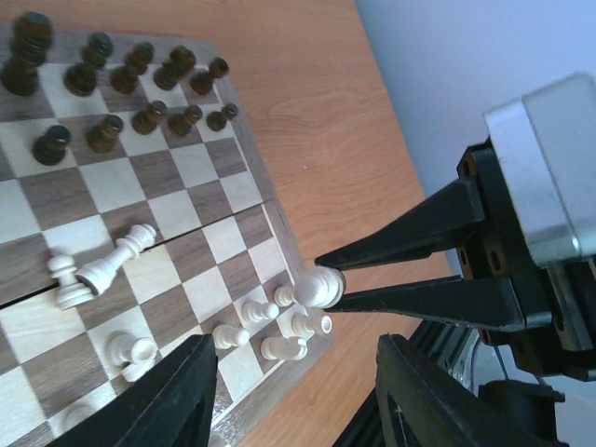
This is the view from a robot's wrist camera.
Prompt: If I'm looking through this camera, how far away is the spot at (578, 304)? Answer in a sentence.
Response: Its depth is about 5.0in.

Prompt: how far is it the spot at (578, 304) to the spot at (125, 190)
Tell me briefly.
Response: 9.1in

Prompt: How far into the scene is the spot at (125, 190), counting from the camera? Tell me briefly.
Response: Depth: 8.8in.

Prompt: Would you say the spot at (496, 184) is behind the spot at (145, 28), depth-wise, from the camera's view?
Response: no

